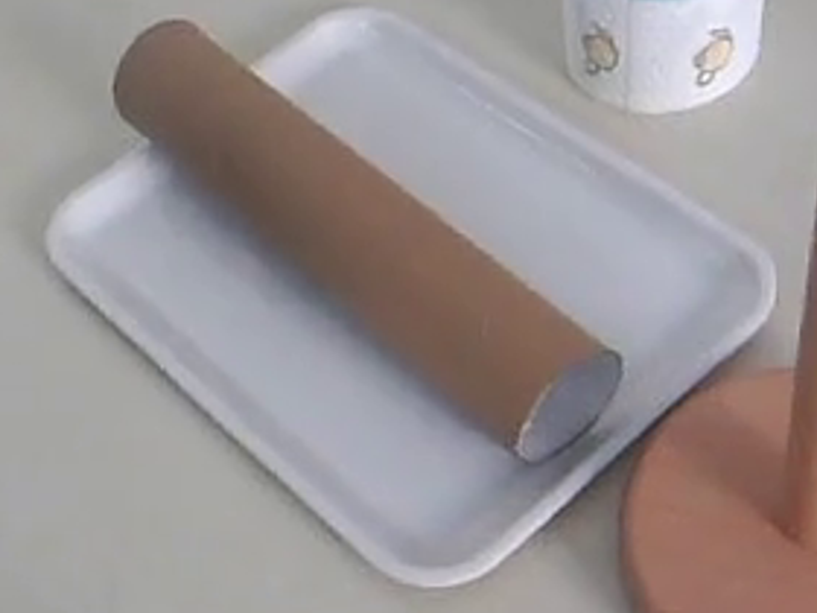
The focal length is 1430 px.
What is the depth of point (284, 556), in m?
0.510
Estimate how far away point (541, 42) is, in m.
0.643
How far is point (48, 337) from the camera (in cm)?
58.6
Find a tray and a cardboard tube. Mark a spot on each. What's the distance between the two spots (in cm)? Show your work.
Tray: at (675, 290), depth ≈ 54.9 cm
Cardboard tube: at (436, 302), depth ≈ 50.6 cm
Difference across the image ≈ 9.3 cm
Depth difference = 54.9 - 50.6 = 4.3 cm
Total distance = sqrt(difference across the image^2 + depth difference^2) = sqrt(9.3^2 + 4.3^2) = 10.2 cm
